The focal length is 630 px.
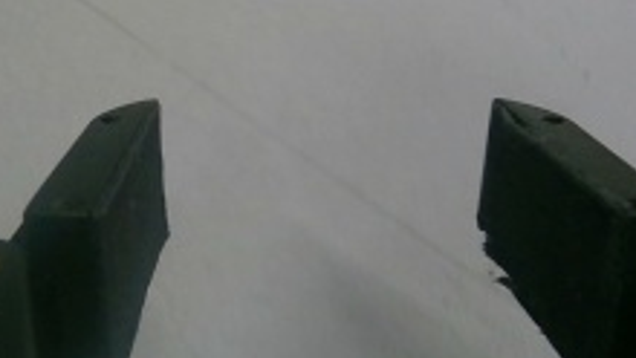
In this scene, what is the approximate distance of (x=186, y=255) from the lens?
0.500 ft

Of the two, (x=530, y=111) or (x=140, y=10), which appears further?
(x=140, y=10)

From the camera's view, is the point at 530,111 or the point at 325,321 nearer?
the point at 530,111

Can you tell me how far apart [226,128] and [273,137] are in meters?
0.013

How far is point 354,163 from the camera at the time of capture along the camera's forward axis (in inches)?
6.53

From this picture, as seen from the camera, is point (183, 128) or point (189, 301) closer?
point (189, 301)

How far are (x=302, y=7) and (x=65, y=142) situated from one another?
83 millimetres

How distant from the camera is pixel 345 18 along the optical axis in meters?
0.193

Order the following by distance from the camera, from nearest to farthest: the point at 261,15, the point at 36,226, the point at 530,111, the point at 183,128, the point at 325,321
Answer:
the point at 36,226
the point at 530,111
the point at 325,321
the point at 183,128
the point at 261,15

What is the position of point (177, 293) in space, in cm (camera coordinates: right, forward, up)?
(-3.3, 14.8, -2.6)

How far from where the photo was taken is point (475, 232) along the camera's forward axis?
15.6 cm

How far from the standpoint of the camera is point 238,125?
0.172 m

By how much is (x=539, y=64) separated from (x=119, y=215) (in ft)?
0.468

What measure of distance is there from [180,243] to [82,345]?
3.18 inches

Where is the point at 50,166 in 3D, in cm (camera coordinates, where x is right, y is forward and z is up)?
(-7.2, 16.5, 0.3)

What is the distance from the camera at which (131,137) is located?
85 millimetres

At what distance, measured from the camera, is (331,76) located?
18.1 centimetres

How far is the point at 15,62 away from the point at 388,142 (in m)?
0.116

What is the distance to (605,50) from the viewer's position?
18.5cm

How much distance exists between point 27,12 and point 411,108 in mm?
128

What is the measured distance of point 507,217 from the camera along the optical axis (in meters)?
0.096

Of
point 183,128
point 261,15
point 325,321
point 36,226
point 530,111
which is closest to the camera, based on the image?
point 36,226

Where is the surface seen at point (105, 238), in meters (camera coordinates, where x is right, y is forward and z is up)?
(-0.024, 0.071, -0.007)
